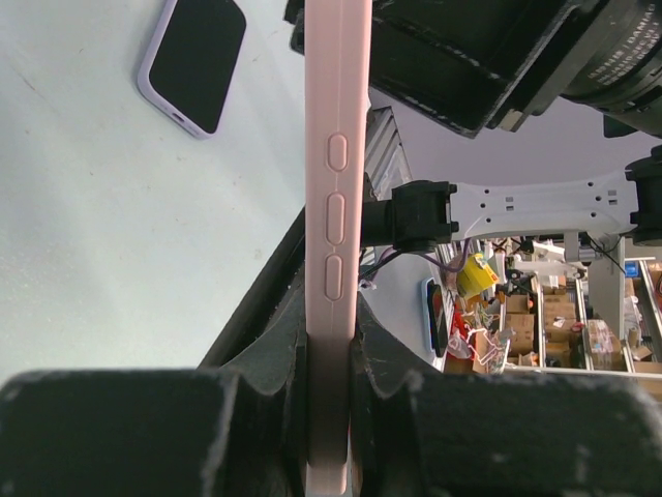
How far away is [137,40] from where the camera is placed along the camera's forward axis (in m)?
0.300

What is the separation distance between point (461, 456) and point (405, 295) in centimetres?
75.4

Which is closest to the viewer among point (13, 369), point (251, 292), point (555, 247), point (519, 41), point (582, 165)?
point (519, 41)

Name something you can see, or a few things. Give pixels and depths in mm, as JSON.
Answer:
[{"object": "held case", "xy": [335, 373], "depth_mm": 99}]

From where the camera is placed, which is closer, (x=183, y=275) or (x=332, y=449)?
(x=332, y=449)

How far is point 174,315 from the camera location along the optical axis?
1.022 ft

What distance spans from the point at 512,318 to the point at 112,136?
4.371 metres

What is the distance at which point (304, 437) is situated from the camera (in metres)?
0.096

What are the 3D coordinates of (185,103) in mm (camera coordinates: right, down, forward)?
(-119, -119, 321)

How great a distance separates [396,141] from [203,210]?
53.6 cm

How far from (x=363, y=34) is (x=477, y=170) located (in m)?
0.796

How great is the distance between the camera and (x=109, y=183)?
0.273 metres

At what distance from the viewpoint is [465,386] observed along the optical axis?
0.033m

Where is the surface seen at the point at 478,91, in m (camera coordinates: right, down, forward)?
(0.055, -0.061, 0.154)

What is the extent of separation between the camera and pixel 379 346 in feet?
0.301

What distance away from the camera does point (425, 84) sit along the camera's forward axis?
15.5cm

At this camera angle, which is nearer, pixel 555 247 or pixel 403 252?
pixel 403 252

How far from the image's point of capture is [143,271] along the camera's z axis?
291 mm
